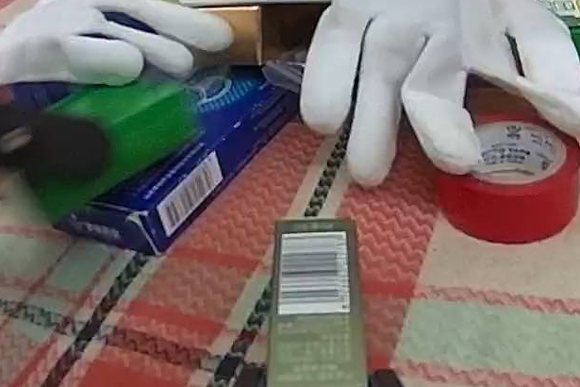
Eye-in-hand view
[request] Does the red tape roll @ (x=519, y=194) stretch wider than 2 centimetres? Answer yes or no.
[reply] Yes.
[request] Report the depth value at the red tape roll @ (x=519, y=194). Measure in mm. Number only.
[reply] 201
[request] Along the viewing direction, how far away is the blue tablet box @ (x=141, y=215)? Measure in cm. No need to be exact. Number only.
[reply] 23
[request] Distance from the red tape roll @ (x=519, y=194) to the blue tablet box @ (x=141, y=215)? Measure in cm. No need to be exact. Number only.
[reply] 12
